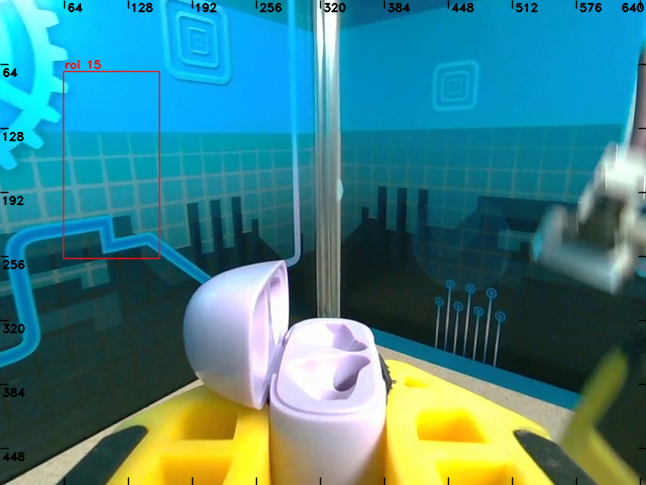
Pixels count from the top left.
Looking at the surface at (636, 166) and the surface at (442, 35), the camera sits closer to the surface at (636, 166).
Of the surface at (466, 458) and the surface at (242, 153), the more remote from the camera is the surface at (242, 153).
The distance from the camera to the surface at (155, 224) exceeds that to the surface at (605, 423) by 419 mm.
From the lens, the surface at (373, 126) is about 759 mm away.
